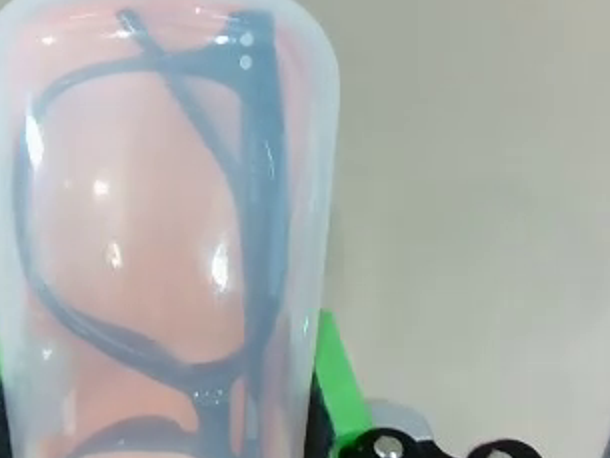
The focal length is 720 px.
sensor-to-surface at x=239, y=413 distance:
14 cm
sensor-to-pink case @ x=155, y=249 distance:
13 cm
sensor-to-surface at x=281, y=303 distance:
13 cm
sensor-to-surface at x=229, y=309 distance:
13 cm
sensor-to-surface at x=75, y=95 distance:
12 cm
